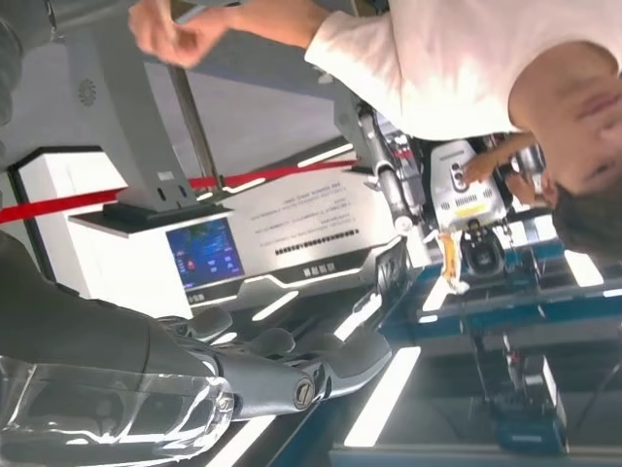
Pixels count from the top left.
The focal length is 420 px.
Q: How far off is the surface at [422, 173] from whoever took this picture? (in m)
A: roughly 2.150 m
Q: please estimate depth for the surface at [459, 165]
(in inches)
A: roughly 80.0 in
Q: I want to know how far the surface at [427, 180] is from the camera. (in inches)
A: roughly 84.0 in
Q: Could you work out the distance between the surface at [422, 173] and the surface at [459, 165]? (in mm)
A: roughly 185 mm
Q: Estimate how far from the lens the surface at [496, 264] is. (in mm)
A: roughly 2319 mm
